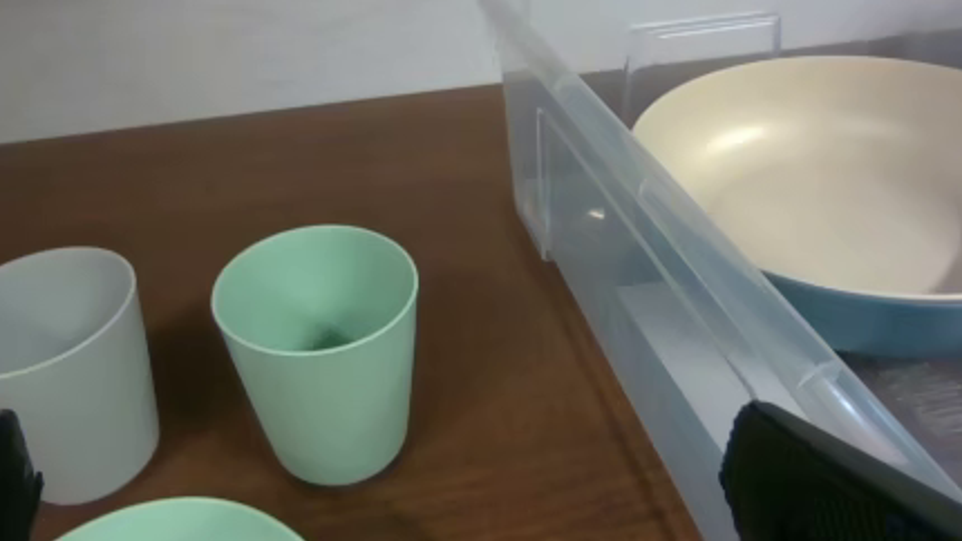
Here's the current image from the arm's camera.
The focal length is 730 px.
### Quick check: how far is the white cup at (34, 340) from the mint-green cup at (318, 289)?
0.124 m.

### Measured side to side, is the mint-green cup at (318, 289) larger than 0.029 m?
Yep.

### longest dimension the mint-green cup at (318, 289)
0.101 m.

